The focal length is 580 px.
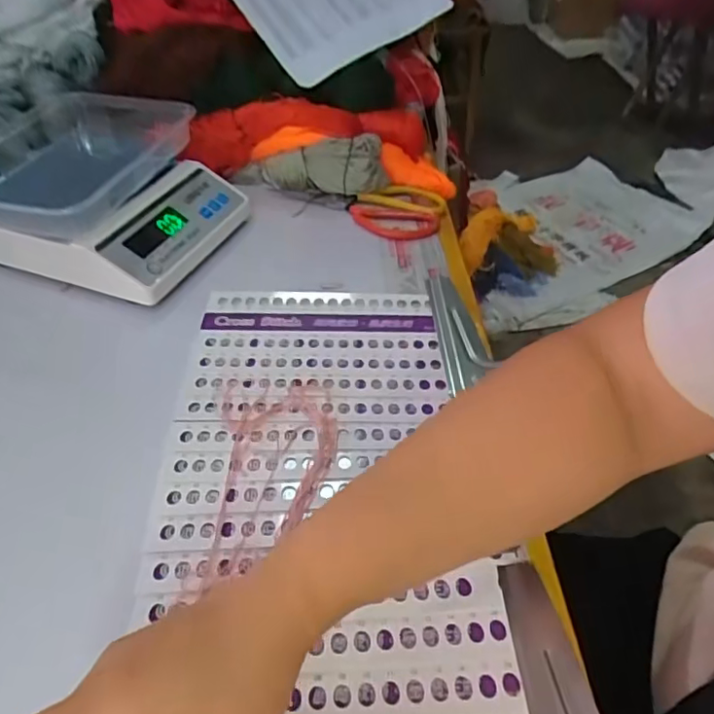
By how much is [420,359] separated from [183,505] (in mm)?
229

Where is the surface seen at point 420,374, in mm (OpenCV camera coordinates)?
(54, 15, 496)

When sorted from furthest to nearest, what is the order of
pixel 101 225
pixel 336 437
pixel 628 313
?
pixel 101 225 → pixel 336 437 → pixel 628 313

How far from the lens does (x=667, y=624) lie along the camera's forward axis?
1.326 ft

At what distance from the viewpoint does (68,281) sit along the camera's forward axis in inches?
22.59

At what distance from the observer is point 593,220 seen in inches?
68.43

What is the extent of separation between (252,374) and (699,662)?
0.373 meters

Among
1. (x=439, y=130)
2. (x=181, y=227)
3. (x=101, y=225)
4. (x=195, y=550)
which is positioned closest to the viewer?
(x=195, y=550)

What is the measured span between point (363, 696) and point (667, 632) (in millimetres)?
223

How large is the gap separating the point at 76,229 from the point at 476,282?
111.8 centimetres

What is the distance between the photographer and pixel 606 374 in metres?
0.297

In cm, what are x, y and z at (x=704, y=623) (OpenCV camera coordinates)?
(22.2, 17.0, 37.2)

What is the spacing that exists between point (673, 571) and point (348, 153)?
520 millimetres

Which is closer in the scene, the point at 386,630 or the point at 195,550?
the point at 386,630

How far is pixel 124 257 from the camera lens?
54.7 centimetres

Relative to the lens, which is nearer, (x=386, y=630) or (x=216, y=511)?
(x=386, y=630)

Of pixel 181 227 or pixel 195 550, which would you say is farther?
pixel 181 227

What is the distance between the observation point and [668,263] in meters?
1.567

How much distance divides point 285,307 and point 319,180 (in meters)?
0.213

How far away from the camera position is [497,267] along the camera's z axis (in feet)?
5.001

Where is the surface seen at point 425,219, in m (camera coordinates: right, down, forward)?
(0.078, -0.157, 0.666)

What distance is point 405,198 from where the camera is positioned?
0.685 meters

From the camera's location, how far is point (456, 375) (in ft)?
1.615
